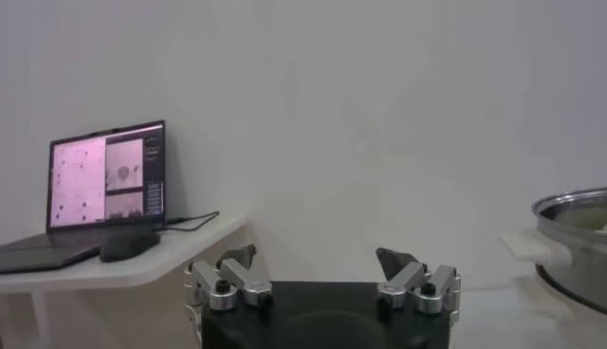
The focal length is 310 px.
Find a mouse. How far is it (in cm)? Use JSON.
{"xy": [128, 247], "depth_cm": 49.1}
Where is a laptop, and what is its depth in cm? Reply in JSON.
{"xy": [95, 191], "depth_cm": 78.3}
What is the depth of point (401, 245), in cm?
65.7
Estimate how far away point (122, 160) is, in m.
0.77
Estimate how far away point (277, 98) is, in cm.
70.6
